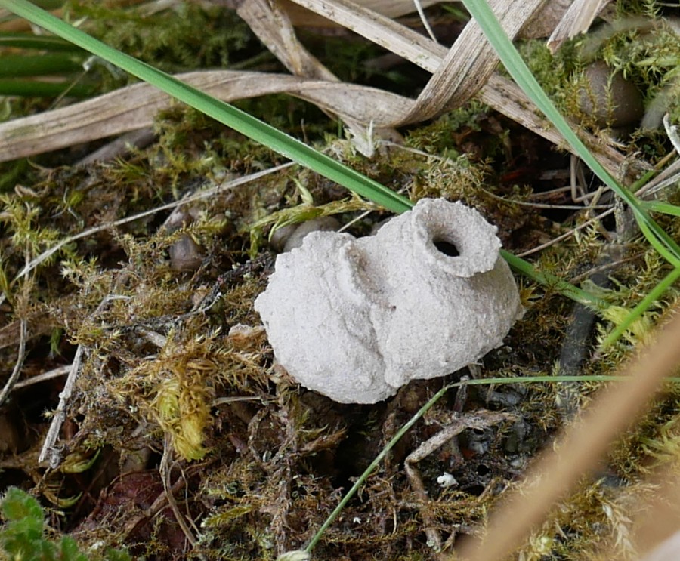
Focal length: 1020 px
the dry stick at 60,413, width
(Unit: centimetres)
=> 0.1cm
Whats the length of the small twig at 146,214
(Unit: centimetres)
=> 2.7cm
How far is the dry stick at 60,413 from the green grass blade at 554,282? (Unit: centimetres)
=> 4.2cm
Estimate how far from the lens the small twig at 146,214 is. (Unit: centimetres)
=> 9.1cm
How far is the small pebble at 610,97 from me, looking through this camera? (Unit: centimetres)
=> 8.3cm
